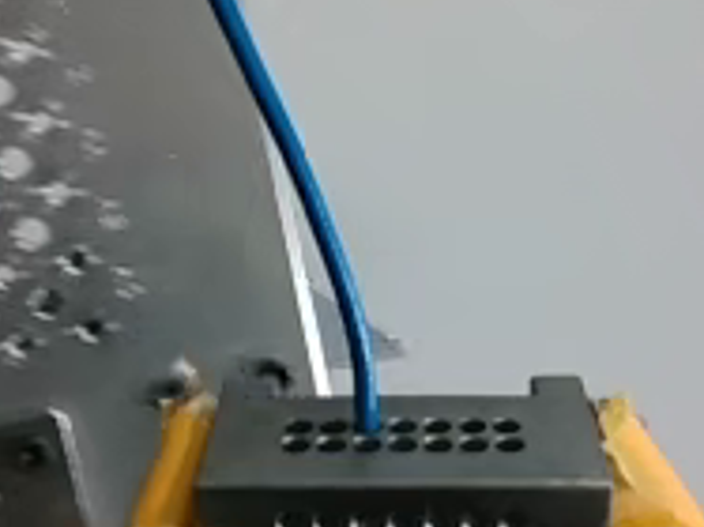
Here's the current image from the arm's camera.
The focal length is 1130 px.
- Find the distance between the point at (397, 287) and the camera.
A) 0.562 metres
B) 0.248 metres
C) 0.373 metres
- C) 0.373 metres
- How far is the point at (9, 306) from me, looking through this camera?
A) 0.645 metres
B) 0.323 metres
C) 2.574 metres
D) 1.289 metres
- B) 0.323 metres
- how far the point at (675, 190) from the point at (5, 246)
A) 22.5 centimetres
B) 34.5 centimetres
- A) 22.5 centimetres
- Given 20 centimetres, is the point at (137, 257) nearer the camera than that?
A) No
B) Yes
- A) No
